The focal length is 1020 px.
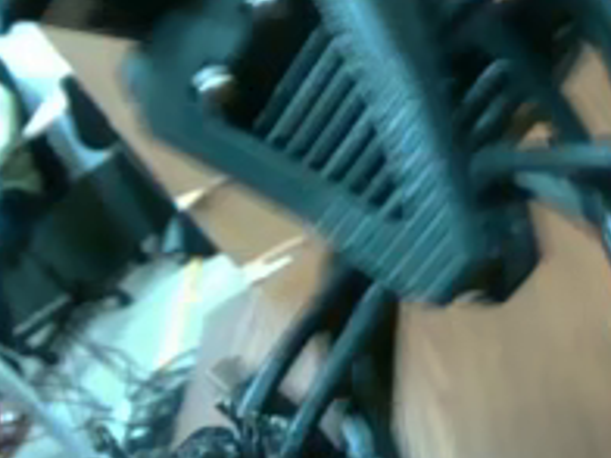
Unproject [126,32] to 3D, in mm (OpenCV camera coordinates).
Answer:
(-35, -40, 211)

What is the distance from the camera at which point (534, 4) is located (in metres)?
0.173

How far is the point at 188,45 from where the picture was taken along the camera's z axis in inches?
7.81

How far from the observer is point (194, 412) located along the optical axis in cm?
95.4

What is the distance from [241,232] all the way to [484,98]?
91.1 centimetres

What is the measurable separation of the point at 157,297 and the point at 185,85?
3.363 meters

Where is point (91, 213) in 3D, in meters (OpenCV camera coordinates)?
(-0.686, -0.062, 3.563)

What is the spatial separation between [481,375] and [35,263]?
298.6cm

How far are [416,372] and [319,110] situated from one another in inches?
23.14

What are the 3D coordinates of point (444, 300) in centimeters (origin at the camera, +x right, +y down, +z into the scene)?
(2.3, 1.2, 16.9)

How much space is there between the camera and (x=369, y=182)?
0.598 ft

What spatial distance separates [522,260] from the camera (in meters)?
0.174

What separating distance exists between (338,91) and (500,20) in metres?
0.032

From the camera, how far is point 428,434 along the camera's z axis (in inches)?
27.16

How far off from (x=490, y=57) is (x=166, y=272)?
350.3 centimetres

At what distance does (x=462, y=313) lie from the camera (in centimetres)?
77.9

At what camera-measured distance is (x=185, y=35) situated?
0.199m

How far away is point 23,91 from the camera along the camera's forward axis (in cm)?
354.4
